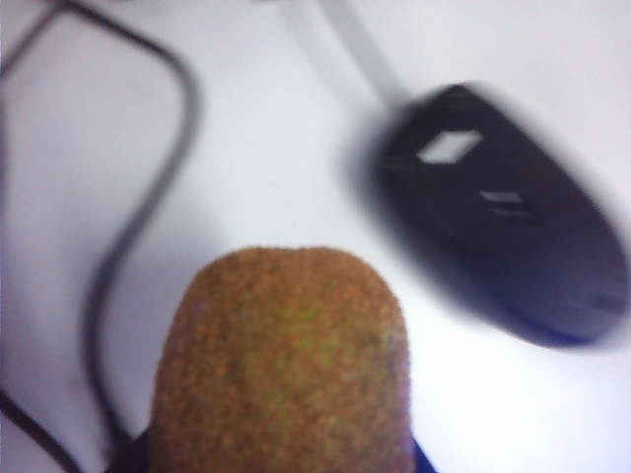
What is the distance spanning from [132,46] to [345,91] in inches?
3.28

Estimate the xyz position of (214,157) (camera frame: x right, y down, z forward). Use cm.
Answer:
(-4.2, -3.1, 17.4)

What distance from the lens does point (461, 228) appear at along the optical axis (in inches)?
5.97

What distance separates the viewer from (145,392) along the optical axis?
166 mm

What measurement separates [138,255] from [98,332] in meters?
0.031

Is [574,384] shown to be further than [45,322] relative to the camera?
Yes

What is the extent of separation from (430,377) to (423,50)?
135 mm

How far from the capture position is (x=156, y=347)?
0.168 m

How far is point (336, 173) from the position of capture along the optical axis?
18.0 cm

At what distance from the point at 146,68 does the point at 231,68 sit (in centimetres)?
3.2

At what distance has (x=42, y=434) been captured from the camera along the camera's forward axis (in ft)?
0.525

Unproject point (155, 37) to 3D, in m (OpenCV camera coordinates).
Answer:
(-0.065, -0.077, 0.172)

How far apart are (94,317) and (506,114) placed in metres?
0.165

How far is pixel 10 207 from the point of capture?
0.534ft

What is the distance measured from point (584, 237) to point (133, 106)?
167 millimetres

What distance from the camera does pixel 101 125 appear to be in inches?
6.63

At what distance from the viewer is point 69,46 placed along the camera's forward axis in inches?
6.61

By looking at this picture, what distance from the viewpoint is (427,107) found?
0.160m

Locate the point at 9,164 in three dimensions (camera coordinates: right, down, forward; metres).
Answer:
(-0.114, -0.027, 0.163)

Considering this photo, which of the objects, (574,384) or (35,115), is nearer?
(35,115)
